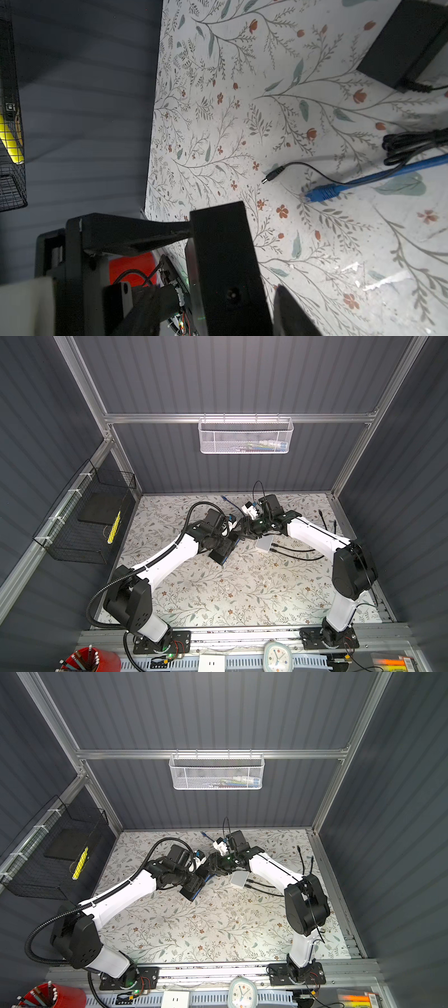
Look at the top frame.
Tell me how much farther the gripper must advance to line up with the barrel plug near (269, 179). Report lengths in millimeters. approx. 183 millimeters
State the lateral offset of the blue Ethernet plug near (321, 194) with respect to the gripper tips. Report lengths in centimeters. right by 10.6 centimeters
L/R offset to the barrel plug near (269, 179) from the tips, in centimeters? right by 7.0 centimeters
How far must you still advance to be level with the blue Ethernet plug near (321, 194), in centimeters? approx. 12.2 centimeters
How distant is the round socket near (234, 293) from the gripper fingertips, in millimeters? approx. 9 millimeters
